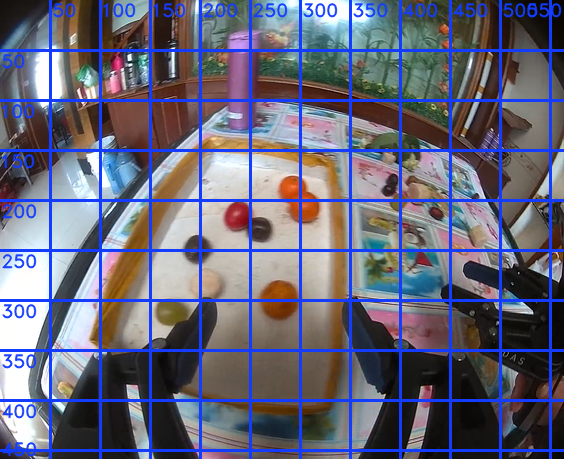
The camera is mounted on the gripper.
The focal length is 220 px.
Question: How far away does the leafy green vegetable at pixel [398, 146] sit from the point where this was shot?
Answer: 37.2 centimeters

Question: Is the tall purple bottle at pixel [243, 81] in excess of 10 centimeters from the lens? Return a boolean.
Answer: true

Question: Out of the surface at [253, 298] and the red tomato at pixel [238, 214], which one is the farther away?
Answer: the red tomato at pixel [238, 214]

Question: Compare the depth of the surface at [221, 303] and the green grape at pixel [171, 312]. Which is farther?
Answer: the surface at [221, 303]

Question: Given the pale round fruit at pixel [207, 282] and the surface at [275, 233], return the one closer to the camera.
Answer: the pale round fruit at pixel [207, 282]

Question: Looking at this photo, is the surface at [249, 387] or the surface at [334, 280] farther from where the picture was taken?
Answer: the surface at [334, 280]

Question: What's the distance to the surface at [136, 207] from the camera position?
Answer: 24.1 centimeters

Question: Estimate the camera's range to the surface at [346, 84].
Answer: 94.9 centimeters

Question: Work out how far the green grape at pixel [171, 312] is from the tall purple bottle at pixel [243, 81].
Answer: 40.3 centimeters

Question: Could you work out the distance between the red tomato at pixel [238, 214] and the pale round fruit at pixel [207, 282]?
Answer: 7.9 centimeters

